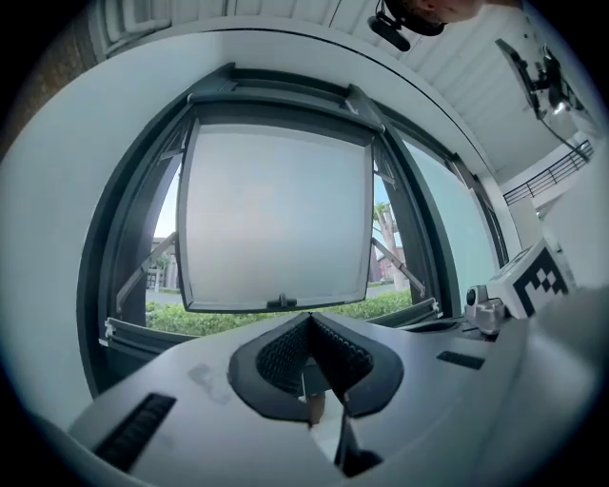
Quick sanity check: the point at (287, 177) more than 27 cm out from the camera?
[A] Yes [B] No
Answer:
[A]
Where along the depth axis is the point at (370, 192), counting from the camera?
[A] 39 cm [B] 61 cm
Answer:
[B]
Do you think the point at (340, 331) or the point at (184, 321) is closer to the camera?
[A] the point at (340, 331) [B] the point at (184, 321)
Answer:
[A]
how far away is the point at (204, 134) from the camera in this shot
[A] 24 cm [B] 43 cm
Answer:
[B]
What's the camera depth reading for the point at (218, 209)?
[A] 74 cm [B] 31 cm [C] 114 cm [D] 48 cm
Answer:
[D]
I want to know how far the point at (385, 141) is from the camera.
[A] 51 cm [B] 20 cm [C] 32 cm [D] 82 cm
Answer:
[A]
